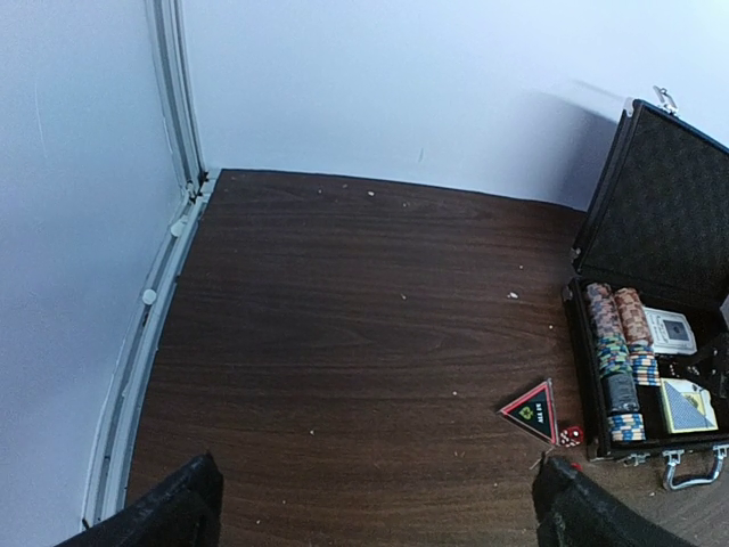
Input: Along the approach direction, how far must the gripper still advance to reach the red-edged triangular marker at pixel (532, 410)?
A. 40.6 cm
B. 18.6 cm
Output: B
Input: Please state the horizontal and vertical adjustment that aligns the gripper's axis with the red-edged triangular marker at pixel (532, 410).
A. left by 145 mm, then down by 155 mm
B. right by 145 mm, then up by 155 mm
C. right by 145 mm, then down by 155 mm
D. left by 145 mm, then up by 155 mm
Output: C
